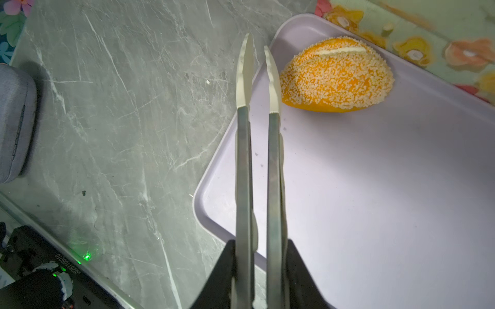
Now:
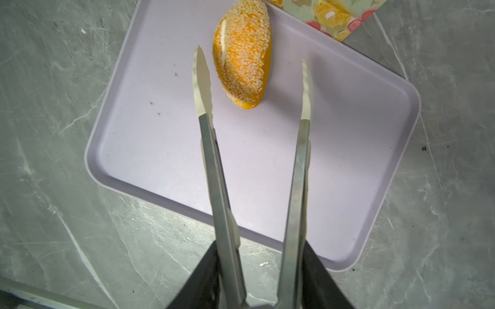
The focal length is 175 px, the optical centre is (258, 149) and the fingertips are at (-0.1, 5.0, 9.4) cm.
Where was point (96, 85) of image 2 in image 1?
[210, 130]
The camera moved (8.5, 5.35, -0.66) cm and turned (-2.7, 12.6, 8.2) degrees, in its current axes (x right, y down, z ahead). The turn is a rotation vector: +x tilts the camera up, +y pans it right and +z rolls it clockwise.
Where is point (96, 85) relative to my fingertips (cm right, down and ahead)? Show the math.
In image 1: (210, 130)
Lens distortion: small
Without the rotation = (210, 130) rotated by (2.7, -12.6, -8.2) degrees = (162, 130)
Disparity in x = 162 − 96 = 66 px
Pixels from centre = 162 − 258 = -96 px
Depth = (focal length × move right − pixels from centre × move ahead) ÷ disparity = (175 × 8.5 − (-96) × (-0.66)) ÷ 66 = (1487.5 − 63.36) ÷ 66 = 1424.14 ÷ 66 = 21.6 cm
Right of the camera ≈ -20.3 cm
Down from the camera ≈ -7.5 cm
From the fingertips = (right, down, depth) − fingertips = (-20.3, -7.5, 21.6) − (-0.1, 5.0, 9.4) = (-20.2, -12.5, 12.2) cm
Between the fingers? no
